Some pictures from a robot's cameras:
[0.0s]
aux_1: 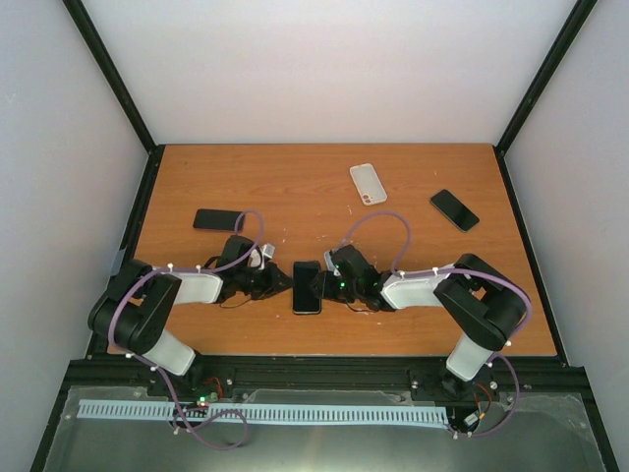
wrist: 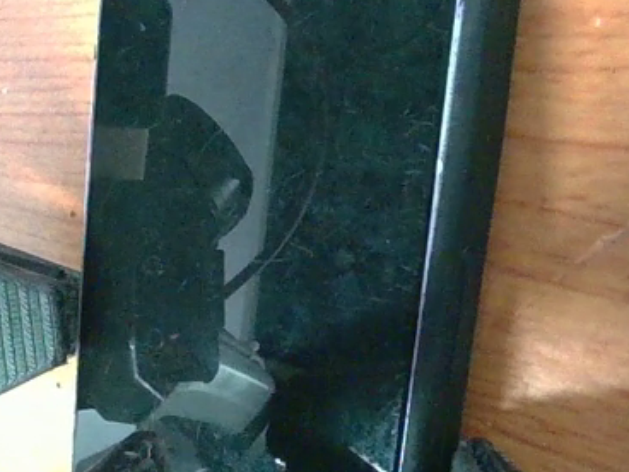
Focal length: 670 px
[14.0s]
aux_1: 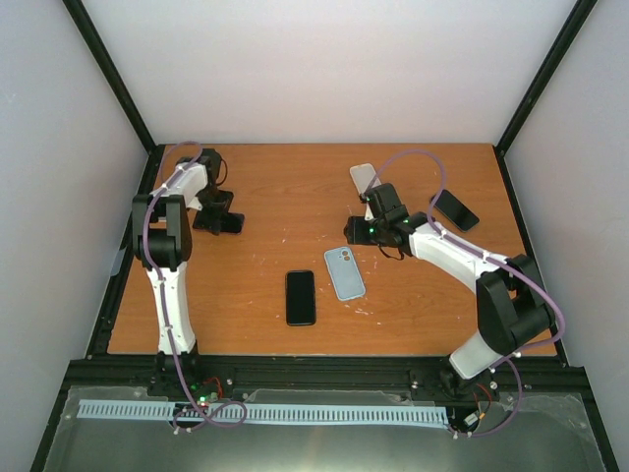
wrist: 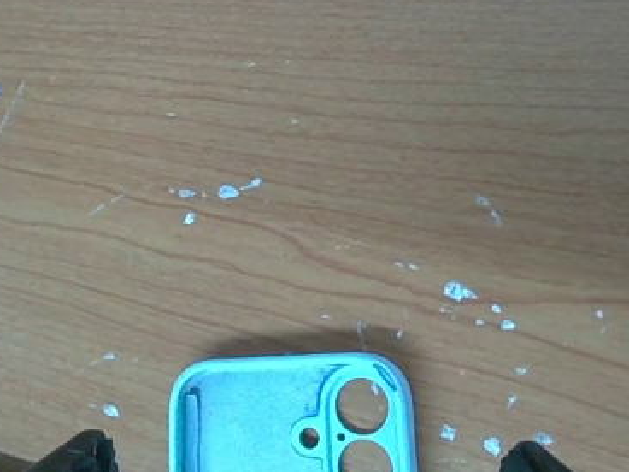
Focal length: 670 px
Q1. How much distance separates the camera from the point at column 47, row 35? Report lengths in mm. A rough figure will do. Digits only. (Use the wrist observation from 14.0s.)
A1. 258

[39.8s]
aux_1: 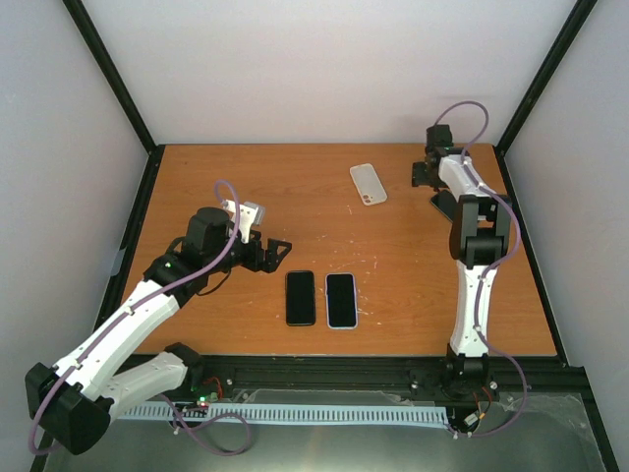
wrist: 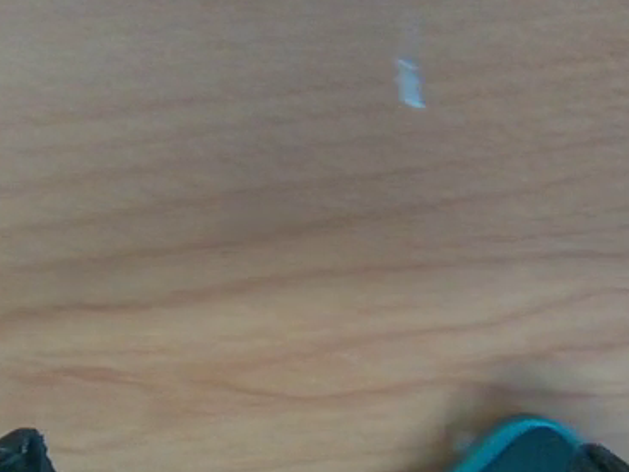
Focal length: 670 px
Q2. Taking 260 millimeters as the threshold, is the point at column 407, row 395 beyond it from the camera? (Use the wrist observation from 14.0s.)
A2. No.

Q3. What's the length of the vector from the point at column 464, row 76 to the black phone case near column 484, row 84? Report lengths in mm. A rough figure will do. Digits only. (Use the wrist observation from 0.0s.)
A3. 3

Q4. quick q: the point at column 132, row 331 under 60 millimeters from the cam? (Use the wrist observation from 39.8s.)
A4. No.

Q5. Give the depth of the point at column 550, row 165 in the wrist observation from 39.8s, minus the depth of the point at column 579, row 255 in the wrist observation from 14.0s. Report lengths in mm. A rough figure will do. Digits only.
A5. -31

